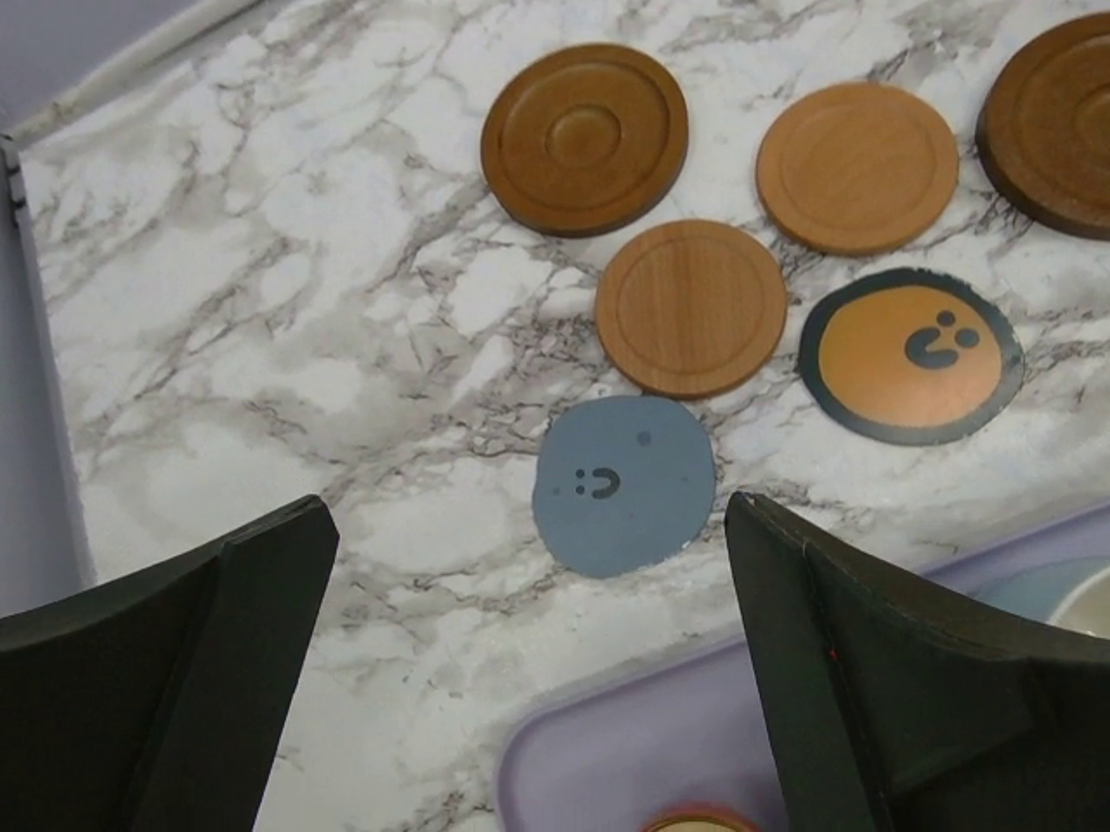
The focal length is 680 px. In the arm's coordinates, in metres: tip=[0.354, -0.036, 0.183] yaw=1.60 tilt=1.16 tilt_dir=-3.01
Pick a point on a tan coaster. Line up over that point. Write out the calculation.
Tan coaster: at (691, 295)
Going straight down, the gripper lands at: (624, 563)
Offset right in the image ≈ 0.038 m
Offset up in the image ≈ 0.124 m
Image right, in the arm's axes = (cos(yaw), sin(yaw)) = (cos(1.60), sin(1.60)) = (-0.029, 1.000)
Image up, in the arm's axes = (-sin(yaw), cos(yaw)) = (-1.000, -0.029)
Move = offset right × image right + offset up × image up = 0.038 × (-0.029, 1.000) + 0.124 × (-1.000, -0.029) = (-0.125, 0.034) m
New position = tip + move = (0.354, -0.036) + (-0.125, 0.034) = (0.229, -0.002) m
Length of the move = √((-0.125)² + 0.034²) = 0.130 m
Lined up to begin with (within 0.02 m)? 0.130 ≥ 0.02, so no
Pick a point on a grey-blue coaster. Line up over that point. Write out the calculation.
Grey-blue coaster: at (626, 481)
Going straight down, the gripper lands at: (624, 563)
Offset right in the image ≈ 0.003 m
Offset up in the image ≈ 0.038 m
Image right, in the arm's axes = (cos(yaw), sin(yaw)) = (cos(1.60), sin(1.60)) = (-0.029, 1.000)
Image up, in the arm's axes = (-sin(yaw), cos(yaw)) = (-1.000, -0.029)
Move = offset right × image right + offset up × image up = 0.003 × (-0.029, 1.000) + 0.038 × (-1.000, -0.029) = (-0.038, 0.002) m
New position = tip + move = (0.354, -0.036) + (-0.038, 0.002) = (0.316, -0.034) m
Length of the move = √((-0.038)² + 0.002²) = 0.038 m
Lined up to begin with (within 0.02 m)? 0.038 ≥ 0.02, so no
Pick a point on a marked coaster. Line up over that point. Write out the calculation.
Marked coaster: at (907, 356)
Going straight down, the gripper lands at: (624, 563)
Offset right in the image ≈ 0.131 m
Offset up in the image ≈ 0.087 m
Image right, in the arm's axes = (cos(yaw), sin(yaw)) = (cos(1.60), sin(1.60)) = (-0.029, 1.000)
Image up, in the arm's axes = (-sin(yaw), cos(yaw)) = (-1.000, -0.029)
Move = offset right × image right + offset up × image up = 0.131 × (-0.029, 1.000) + 0.087 × (-1.000, -0.029) = (-0.091, 0.128) m
New position = tip + move = (0.354, -0.036) + (-0.091, 0.128) = (0.263, 0.092) m
Length of the move = √((-0.091)² + 0.128²) = 0.157 m
Lined up to begin with (within 0.02 m)? 0.157 ≥ 0.02, so no
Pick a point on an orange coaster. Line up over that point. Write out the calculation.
Orange coaster: at (857, 165)
Going straight down, the gripper lands at: (624, 563)
Offset right in the image ≈ 0.119 m
Offset up in the image ≈ 0.183 m
Image right, in the arm's axes = (cos(yaw), sin(yaw)) = (cos(1.60), sin(1.60)) = (-0.029, 1.000)
Image up, in the arm's axes = (-sin(yaw), cos(yaw)) = (-1.000, -0.029)
Move = offset right × image right + offset up × image up = 0.119 × (-0.029, 1.000) + 0.183 × (-1.000, -0.029) = (-0.186, 0.114) m
New position = tip + move = (0.354, -0.036) + (-0.186, 0.114) = (0.168, 0.078) m
Length of the move = √((-0.186)² + 0.114²) = 0.218 m
Lined up to begin with (within 0.02 m)? 0.218 ≥ 0.02, so no
